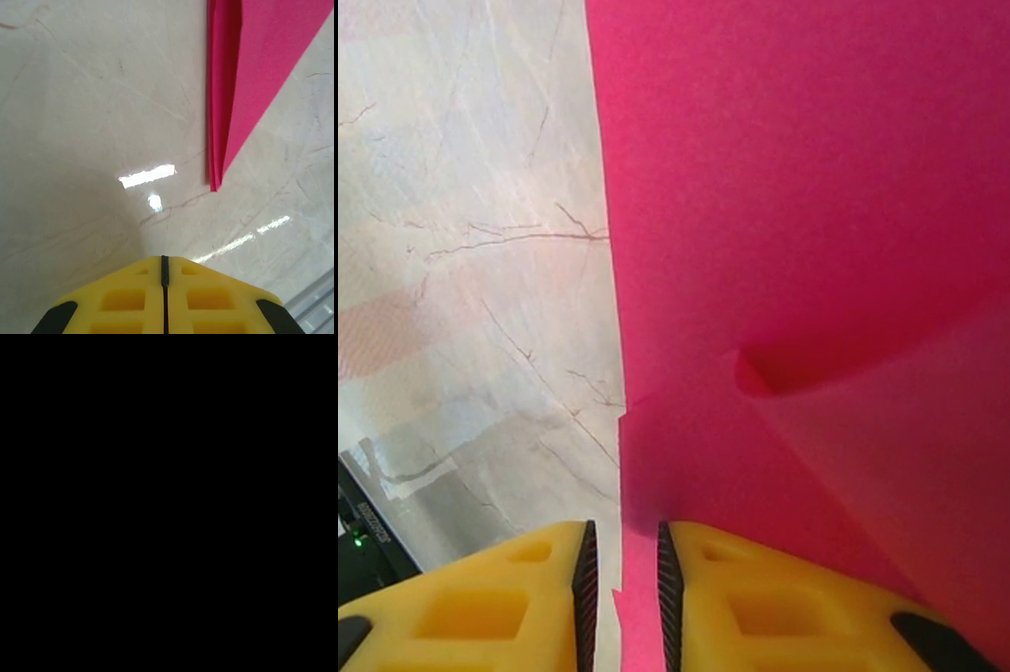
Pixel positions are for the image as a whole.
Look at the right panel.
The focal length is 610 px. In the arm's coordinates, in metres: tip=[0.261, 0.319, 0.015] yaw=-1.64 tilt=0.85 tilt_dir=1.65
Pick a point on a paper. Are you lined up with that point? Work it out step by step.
Paper: at (856, 213)
Spot straight below the gripper: (662, 524)
Gap right in the image ≈ 0.021 m
Gap up in the image ≈ 0.060 m
Image right, in the arm's axes = (cos(yaw), sin(yaw)) = (cos(-1.64), sin(-1.64)) = (-0.069, -0.998)
Image up, in the arm's axes = (-sin(yaw), cos(yaw)) = (0.998, -0.069)
Move = gap right × image right + gap up × image up = 0.021 × (-0.069, -0.998) + 0.060 × (0.998, -0.069) = (0.058, -0.025) m
Goal = tip + move = (0.261, 0.319) + (0.058, -0.025) = (0.319, 0.294) m
Length of the move = √(0.058² + (-0.025)²) = 0.063 m
Lined up (within 0.02 m)? 0.063 ≥ 0.02, so no
